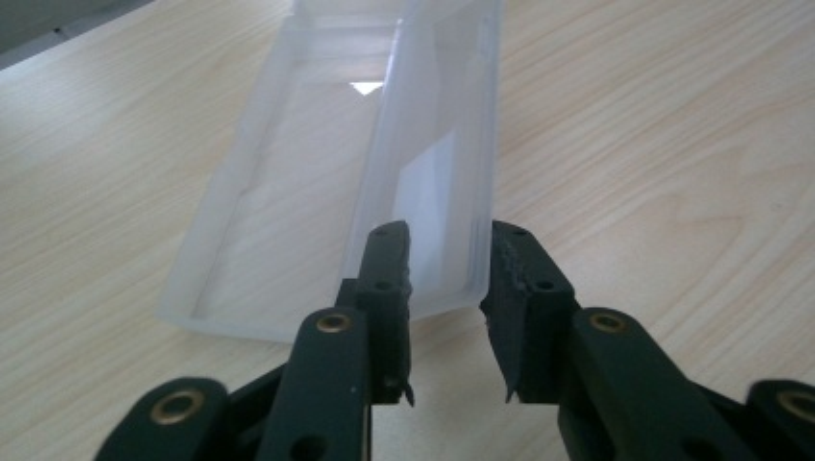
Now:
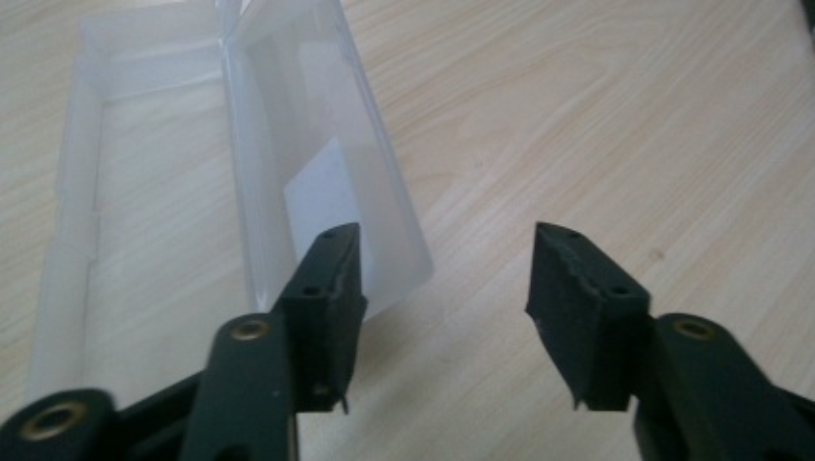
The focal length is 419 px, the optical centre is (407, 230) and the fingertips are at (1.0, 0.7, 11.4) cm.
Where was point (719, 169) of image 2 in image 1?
out of view
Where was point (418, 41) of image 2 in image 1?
[667, 56]
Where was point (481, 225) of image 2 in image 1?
[795, 285]
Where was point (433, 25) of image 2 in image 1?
[683, 37]
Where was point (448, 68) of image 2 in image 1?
[712, 88]
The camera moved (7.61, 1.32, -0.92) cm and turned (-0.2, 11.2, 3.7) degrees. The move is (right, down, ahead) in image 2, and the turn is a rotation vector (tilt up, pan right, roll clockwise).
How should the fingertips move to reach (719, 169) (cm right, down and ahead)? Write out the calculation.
Same point in image 1: out of view, so can't triangulate
Depth by eye ≈ 19.6 cm
Right of the camera ≈ 14.8 cm
Down from the camera ≈ -2.9 cm
From the fingertips = (right, down, depth) − fingertips = (14.8, -2.9, 19.6) − (1.0, 0.7, 11.4) = (13.8, -3.6, 8.2) cm
Would the fingertips close on that exact spot? no
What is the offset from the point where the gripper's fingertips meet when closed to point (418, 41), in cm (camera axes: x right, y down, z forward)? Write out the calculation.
Same point in image 1: (667, 56)
Lens distortion: small
With the camera's turn undone = (667, 56) rotated by (0.2, -11.2, -3.7) degrees = (555, 58)
Parallax in x = 555 − 418 = 137 px
Pixels from centre = 555 − 407 = 148 px
Depth = (focal length × move right − pixels from centre × move ahead) / parallax = (419 × 7.61 − 148 × (-0.92)) / 137 = (3188.59 − (-136.16)) / 137 = 3324.75 / 137 = 24.3 cm
Right of the camera = (x − centre x) × depth / focal length = (418 − 407) × 24.3 / 419 = 0.6 cm
Down from the camera = (y − centre y) × depth / focal length = (41 − 230) × 24.3 / 419 = -11.0 cm
From the fingertips = (right, down, depth) − fingertips = (0.6, -11.0, 24.3) − (1.0, 0.7, 11.4) = (-0.4, -11.7, 12.9) cm
Would the fingertips close on that exact spot? no
